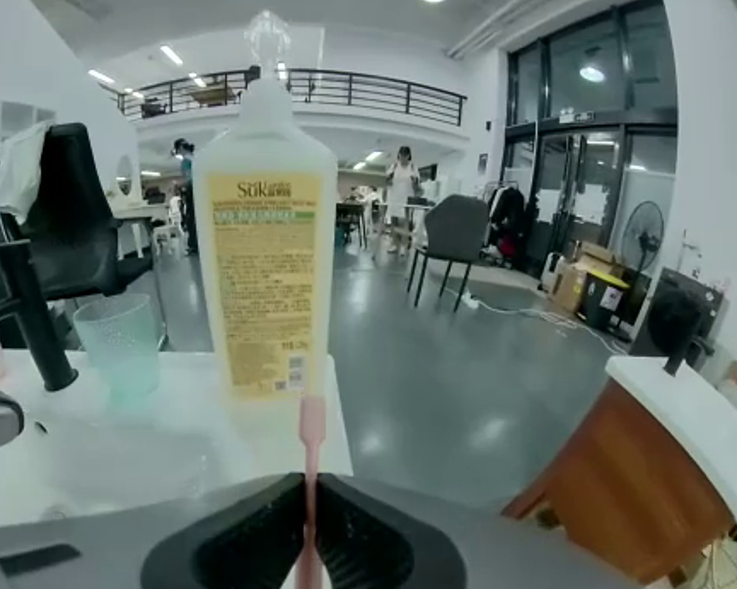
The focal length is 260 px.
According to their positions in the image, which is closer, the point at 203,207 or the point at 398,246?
the point at 203,207

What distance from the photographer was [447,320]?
6.504 feet

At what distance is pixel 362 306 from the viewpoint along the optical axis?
197.9 centimetres

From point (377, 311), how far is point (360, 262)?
5.066 ft

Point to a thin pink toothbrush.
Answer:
(306, 560)

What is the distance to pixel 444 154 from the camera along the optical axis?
5979mm

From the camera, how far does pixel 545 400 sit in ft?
4.08

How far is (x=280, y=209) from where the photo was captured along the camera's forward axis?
6.15 inches

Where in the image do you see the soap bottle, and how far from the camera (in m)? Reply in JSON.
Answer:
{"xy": [263, 246], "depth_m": 0.159}

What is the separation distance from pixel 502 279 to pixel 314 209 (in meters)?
4.03

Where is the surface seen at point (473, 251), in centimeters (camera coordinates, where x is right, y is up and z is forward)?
(73.7, 30.9, 183.7)

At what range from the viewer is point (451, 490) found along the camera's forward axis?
695 millimetres

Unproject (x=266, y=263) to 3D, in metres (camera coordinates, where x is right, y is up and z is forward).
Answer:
(-0.067, 0.022, 0.164)

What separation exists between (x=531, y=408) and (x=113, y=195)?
478.2 cm

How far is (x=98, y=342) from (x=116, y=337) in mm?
21

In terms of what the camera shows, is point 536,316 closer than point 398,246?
Yes

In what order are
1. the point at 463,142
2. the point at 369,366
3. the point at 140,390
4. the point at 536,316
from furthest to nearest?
the point at 463,142
the point at 536,316
the point at 369,366
the point at 140,390

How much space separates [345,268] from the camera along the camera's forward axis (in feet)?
9.72

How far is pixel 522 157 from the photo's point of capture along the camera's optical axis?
4515mm
